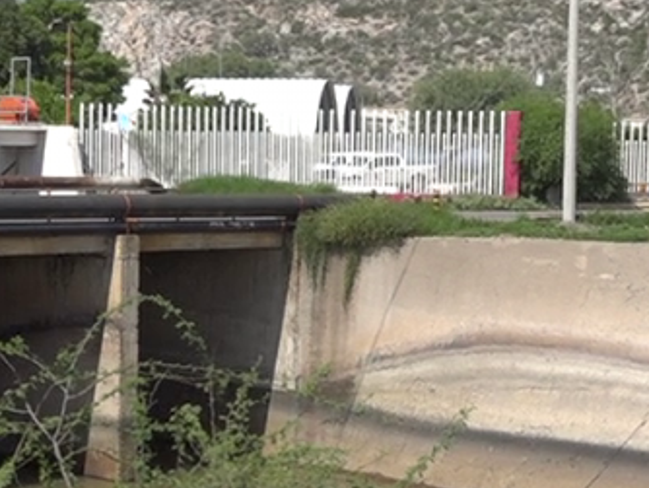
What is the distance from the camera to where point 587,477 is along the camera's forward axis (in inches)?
1012

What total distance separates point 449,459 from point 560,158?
1243 cm

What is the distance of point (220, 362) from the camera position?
31.7m

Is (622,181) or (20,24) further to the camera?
(20,24)

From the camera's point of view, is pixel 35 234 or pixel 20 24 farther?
pixel 20 24

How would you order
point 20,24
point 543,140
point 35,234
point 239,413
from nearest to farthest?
point 239,413 < point 35,234 < point 543,140 < point 20,24

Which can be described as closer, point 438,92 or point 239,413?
point 239,413

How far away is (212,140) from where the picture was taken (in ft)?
128

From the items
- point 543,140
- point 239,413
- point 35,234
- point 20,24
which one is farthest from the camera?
point 20,24

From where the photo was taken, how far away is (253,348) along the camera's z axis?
3158 cm

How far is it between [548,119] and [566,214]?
843 cm

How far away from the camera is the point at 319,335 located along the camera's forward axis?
30900 mm

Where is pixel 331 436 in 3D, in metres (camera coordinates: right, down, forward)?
(0.10, 2.74, 29.15)

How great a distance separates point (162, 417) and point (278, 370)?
6.47 ft

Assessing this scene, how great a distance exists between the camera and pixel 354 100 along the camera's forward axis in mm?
70911

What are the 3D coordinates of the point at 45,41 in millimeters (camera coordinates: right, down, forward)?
(-9716, -7044, 71449)

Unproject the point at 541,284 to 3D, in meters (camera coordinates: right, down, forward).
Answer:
(2.98, 0.57, 28.44)

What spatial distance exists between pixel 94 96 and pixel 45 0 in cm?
724

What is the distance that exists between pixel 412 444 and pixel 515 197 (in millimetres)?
10951

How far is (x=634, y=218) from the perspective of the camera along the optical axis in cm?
3126

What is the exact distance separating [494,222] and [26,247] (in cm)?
721

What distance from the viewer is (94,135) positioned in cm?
4152

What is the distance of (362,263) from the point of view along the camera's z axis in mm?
30484
